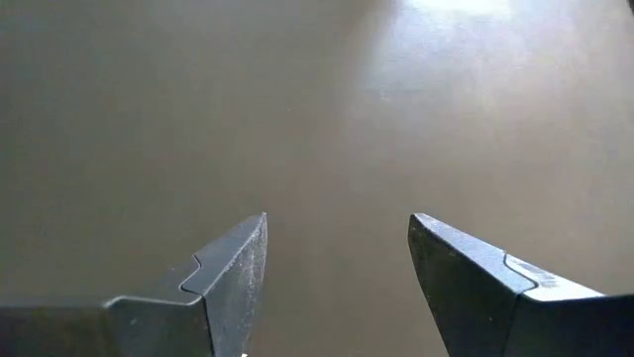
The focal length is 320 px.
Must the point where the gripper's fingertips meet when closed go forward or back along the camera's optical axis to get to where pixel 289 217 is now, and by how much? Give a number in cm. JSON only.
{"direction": "forward", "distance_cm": 12.9}

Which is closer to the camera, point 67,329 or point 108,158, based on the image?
point 67,329

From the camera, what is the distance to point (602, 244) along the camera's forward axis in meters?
0.324

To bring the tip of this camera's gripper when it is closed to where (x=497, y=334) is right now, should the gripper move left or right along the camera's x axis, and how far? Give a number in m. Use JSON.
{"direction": "right", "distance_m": 0.026}

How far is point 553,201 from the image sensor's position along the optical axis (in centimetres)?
31.9

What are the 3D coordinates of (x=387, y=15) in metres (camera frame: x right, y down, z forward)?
(0.070, -0.162, 0.316)

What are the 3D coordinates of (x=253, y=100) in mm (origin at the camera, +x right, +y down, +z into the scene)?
(-50, -62, 253)

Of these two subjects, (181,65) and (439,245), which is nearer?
(439,245)

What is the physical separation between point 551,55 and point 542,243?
0.751 feet

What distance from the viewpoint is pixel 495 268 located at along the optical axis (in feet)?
0.225

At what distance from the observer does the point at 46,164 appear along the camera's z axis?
0.202 metres

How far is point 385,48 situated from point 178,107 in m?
0.194

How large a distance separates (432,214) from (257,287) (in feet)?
0.706

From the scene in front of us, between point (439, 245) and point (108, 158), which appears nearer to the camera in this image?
point (439, 245)

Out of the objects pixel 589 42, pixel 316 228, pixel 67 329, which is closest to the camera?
pixel 67 329

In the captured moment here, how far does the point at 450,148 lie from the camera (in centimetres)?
29.8

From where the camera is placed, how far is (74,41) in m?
0.226

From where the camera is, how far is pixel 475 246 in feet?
0.262

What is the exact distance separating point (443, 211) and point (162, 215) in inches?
8.71

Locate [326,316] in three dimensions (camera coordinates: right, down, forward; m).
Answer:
(0.007, 0.097, 0.229)

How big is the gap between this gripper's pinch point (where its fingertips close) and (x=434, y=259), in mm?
30

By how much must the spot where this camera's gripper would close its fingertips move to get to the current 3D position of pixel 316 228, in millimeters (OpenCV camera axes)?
(-11, 18, 133)

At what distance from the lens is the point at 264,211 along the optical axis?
234mm

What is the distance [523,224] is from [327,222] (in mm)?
194

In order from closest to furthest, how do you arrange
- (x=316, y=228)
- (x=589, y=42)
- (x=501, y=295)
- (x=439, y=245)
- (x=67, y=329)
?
(x=67, y=329) → (x=501, y=295) → (x=439, y=245) → (x=316, y=228) → (x=589, y=42)

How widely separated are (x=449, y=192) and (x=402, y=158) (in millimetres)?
53

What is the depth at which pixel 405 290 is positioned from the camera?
0.823 feet
